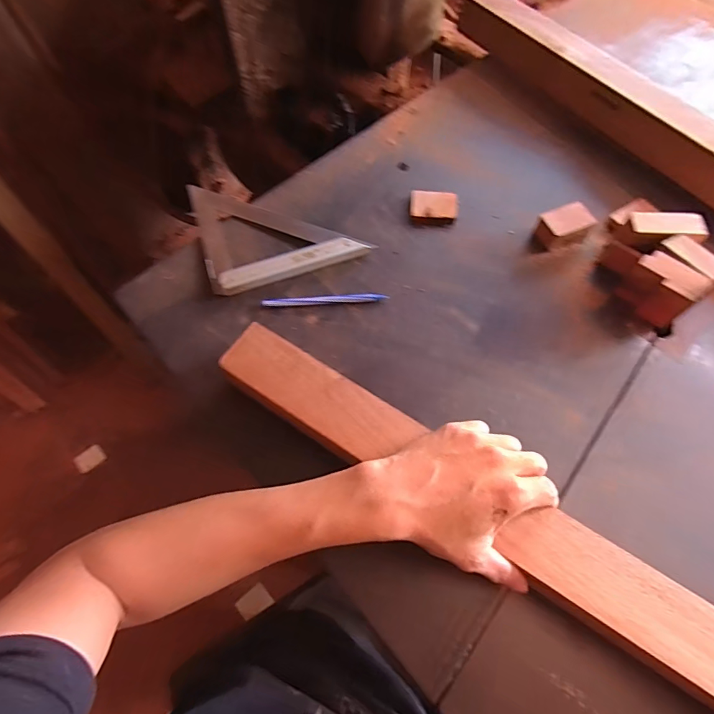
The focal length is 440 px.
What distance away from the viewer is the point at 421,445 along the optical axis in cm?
35.2

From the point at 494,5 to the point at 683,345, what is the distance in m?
0.563

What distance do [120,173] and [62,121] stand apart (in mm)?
190

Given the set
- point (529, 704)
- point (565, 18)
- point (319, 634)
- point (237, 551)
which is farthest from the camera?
point (565, 18)

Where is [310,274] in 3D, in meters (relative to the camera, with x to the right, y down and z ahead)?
(-0.055, -0.097, 0.507)

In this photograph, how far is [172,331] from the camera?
480 mm

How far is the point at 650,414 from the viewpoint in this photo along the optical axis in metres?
0.442

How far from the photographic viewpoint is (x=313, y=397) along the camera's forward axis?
1.275ft

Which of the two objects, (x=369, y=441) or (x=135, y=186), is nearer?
(x=369, y=441)

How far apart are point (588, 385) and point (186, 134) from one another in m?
0.994

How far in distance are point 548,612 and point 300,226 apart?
0.471m

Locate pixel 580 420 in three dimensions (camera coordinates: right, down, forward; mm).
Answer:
(222, 62, 441)

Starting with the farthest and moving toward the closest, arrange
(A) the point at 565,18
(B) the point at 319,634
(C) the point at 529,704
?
(A) the point at 565,18
(B) the point at 319,634
(C) the point at 529,704

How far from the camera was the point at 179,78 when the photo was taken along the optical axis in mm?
913

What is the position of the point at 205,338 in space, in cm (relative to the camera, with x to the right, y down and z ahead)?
(-16.7, -2.2, 47.6)

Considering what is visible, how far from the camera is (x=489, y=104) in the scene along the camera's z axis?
0.636 meters

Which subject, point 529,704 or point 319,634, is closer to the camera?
point 529,704

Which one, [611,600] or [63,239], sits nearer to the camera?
[611,600]

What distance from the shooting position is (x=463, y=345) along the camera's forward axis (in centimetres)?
47.1

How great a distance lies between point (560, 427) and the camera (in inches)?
17.22

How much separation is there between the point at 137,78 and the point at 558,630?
146.6 centimetres

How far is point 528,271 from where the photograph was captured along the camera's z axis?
1.694 feet

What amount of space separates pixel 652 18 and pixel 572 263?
55.5 centimetres
